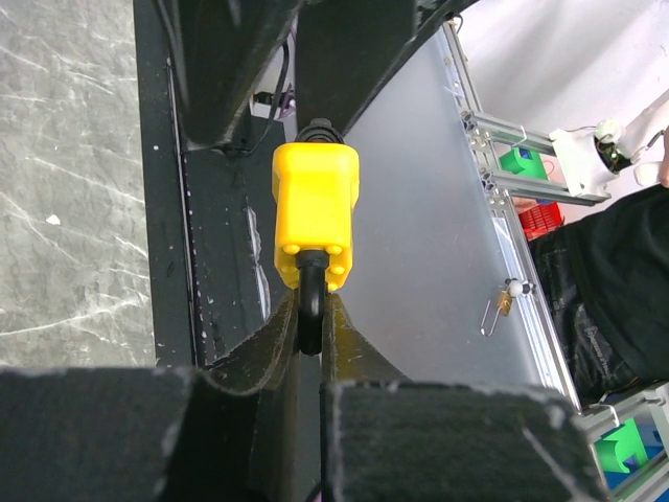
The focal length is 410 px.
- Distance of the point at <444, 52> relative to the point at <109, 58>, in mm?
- 615 mm
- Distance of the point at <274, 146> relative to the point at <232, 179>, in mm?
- 73 mm
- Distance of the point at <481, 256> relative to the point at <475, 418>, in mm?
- 642 mm
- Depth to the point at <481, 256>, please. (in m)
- 0.636 m
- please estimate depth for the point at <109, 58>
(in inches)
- 16.3 in
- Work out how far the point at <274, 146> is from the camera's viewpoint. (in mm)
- 483 mm
